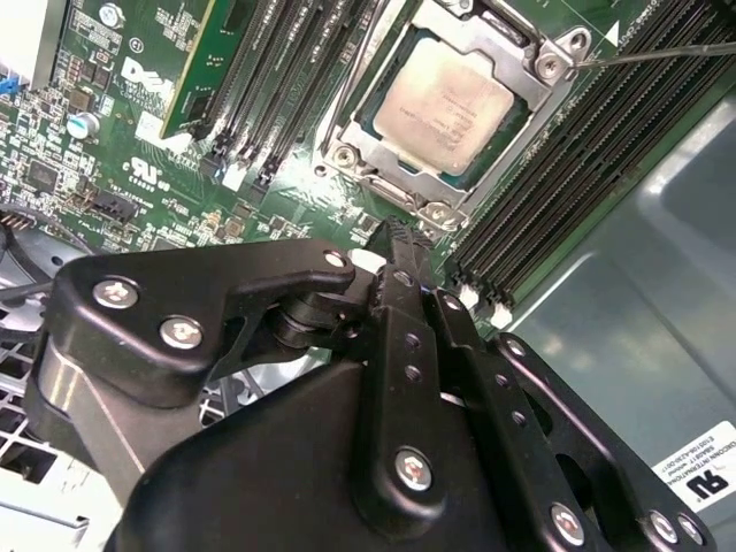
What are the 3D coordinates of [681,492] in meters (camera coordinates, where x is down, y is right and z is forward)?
(0.062, 0.090, 0.128)

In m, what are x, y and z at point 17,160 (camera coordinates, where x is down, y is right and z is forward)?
(-0.049, -0.149, 0.193)

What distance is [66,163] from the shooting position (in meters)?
0.193

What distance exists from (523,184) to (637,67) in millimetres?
58

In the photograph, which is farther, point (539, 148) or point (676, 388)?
point (539, 148)

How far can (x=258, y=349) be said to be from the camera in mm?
103

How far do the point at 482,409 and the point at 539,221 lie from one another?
139mm

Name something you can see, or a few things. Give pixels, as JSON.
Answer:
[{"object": "square window", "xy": [385, 175]}, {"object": "thin metal wire lever", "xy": [667, 54]}]

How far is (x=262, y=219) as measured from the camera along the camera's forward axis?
207 millimetres

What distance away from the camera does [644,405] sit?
0.150 m

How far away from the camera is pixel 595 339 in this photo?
181 millimetres

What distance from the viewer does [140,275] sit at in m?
0.075

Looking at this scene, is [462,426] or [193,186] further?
[193,186]

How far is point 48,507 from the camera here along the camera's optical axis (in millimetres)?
194

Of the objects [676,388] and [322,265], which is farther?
[676,388]

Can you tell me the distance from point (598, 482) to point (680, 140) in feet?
0.518

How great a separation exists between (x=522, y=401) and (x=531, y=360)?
30 millimetres

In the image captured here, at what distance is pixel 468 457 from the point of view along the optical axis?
0.079 meters
